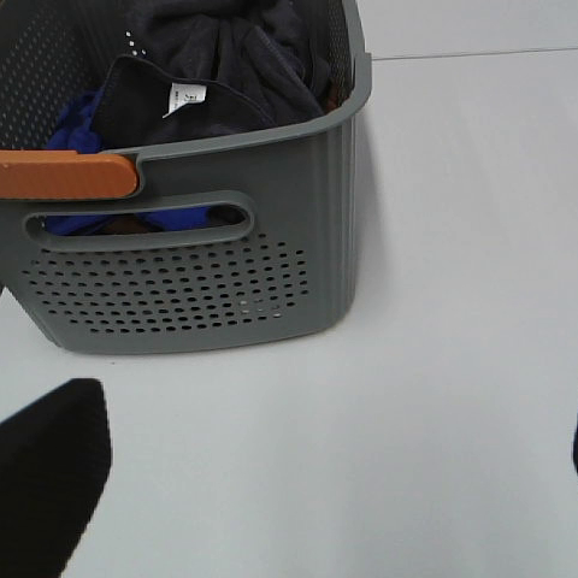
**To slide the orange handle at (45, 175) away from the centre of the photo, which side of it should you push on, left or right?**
right

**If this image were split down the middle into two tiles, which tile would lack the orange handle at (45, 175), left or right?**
right

